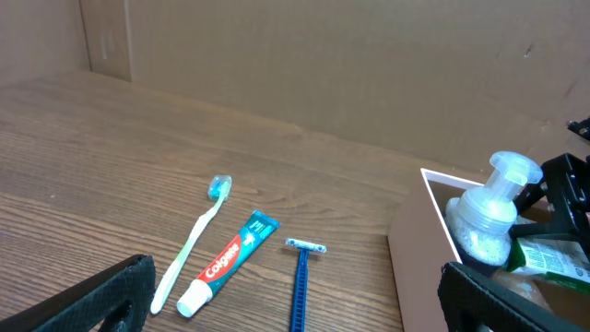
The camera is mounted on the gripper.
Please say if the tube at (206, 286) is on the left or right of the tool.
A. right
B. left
B
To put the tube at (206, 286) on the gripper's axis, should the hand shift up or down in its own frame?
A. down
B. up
A
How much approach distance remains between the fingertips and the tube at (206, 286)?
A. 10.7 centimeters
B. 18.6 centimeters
A
